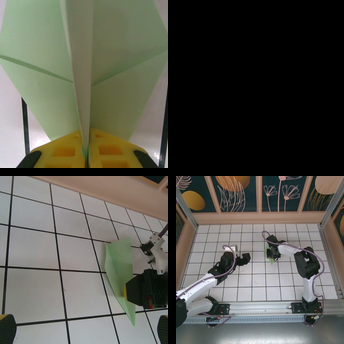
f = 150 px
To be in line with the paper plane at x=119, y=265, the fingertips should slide 9 cm right.
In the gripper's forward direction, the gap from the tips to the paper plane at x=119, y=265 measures 29 cm.
